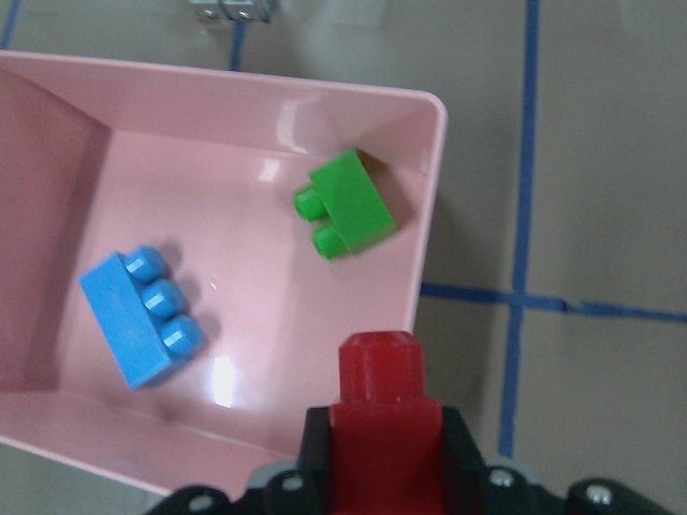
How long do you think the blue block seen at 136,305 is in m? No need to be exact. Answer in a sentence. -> Taking its longest dimension, the blue block seen at 136,305 measures about 0.10 metres.
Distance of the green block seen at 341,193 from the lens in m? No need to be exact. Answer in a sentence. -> From where the picture was taken, the green block seen at 341,193 is about 0.35 metres away.
